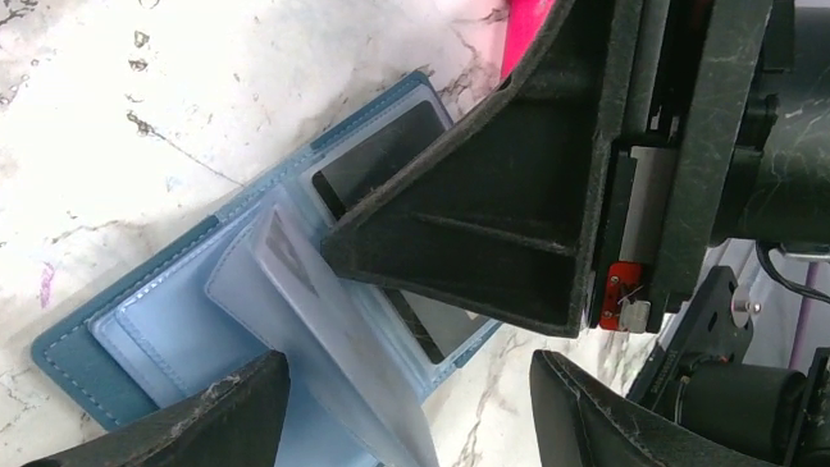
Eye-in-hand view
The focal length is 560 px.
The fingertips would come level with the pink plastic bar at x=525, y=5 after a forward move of 16.7 centimeters.
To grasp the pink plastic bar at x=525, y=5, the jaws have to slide right.
